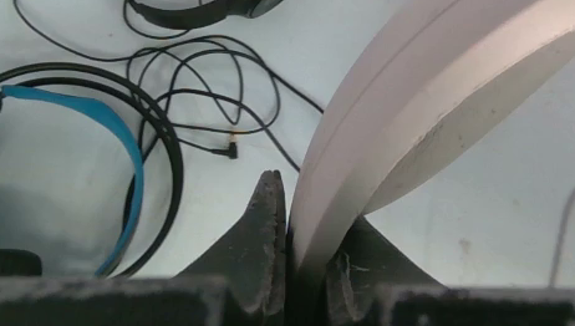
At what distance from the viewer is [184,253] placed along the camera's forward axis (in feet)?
1.435

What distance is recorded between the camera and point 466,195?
1.627ft

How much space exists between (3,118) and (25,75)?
0.039 meters

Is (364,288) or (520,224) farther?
(520,224)

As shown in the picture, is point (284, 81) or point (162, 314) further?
point (284, 81)

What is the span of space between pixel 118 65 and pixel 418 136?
16.79 inches

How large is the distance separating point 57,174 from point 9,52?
114 millimetres

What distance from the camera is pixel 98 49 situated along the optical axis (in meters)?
0.466

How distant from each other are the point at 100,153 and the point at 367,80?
0.387 metres

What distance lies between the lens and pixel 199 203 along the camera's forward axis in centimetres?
44.9

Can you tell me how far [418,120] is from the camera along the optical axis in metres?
0.080

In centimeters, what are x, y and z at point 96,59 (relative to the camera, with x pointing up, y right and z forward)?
(8.9, -16.2, 45.9)

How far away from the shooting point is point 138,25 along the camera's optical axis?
1.565 feet

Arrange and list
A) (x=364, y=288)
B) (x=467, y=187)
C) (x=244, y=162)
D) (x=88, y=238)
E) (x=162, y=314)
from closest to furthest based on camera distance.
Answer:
1. (x=162, y=314)
2. (x=364, y=288)
3. (x=88, y=238)
4. (x=244, y=162)
5. (x=467, y=187)

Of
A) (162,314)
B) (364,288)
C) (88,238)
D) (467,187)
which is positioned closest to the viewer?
(162,314)

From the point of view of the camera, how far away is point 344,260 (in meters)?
0.089

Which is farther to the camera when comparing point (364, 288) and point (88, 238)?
point (88, 238)

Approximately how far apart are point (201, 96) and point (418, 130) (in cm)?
40.6

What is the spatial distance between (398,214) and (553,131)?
7.75 inches

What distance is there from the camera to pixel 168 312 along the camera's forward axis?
35 mm

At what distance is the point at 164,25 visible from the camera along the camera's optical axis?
465mm

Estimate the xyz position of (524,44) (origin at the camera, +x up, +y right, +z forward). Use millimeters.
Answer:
(17, 34, 74)

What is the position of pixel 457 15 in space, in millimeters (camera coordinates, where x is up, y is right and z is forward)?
(24, 27, 83)
